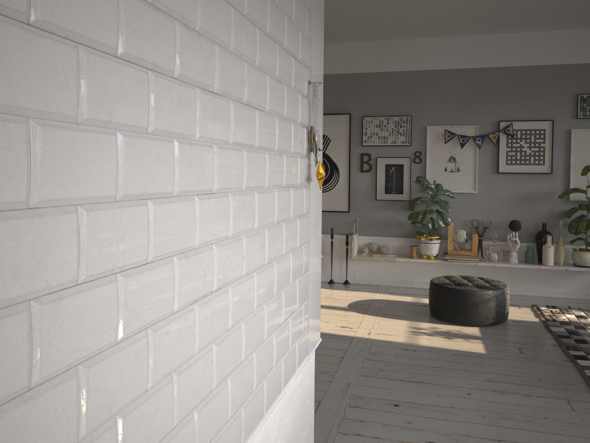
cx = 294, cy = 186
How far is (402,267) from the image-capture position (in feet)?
20.5

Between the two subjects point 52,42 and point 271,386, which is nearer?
point 52,42

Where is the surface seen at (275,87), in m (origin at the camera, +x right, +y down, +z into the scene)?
(-0.06, -0.32, 1.65)

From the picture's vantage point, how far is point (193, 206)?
111cm

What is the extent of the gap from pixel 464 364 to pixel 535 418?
823 mm

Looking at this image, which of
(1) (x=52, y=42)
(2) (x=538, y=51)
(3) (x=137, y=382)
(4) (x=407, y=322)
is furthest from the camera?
(2) (x=538, y=51)

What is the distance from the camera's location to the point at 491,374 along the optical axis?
3513 millimetres

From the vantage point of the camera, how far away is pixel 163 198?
1.00 meters

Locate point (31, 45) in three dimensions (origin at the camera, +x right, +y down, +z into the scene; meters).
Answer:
(-0.34, -0.18, 0.66)

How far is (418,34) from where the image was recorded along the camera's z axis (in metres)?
5.96

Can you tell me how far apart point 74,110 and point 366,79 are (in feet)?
19.1

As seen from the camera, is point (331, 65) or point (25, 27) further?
point (331, 65)

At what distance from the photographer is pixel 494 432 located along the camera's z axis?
272cm

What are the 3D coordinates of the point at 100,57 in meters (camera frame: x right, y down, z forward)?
(-0.30, -0.20, 0.80)

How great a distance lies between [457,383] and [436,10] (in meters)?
3.50

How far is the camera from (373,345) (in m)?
4.07

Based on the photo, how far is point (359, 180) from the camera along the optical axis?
20.9ft

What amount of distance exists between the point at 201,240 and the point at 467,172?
534 cm

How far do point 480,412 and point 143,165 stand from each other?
2.78m

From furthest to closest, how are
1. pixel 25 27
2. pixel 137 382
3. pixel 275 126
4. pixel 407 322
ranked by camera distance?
pixel 407 322 → pixel 275 126 → pixel 137 382 → pixel 25 27

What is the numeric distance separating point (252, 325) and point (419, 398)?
2058 millimetres

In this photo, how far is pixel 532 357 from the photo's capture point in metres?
3.84

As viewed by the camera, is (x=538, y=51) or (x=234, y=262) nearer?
(x=234, y=262)
